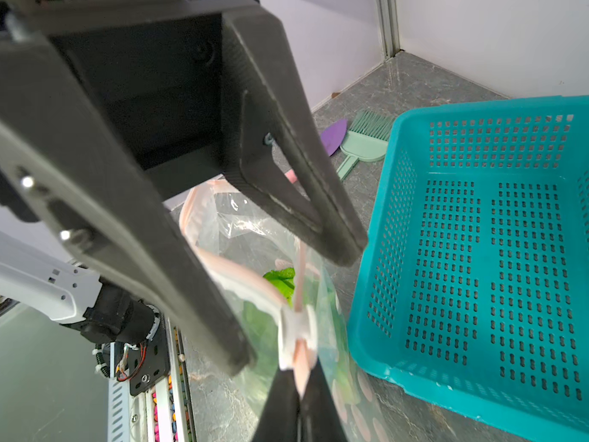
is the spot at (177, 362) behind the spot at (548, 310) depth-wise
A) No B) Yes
B
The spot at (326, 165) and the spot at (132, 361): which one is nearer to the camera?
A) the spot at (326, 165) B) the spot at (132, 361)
A
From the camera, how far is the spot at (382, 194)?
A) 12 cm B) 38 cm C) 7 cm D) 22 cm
B
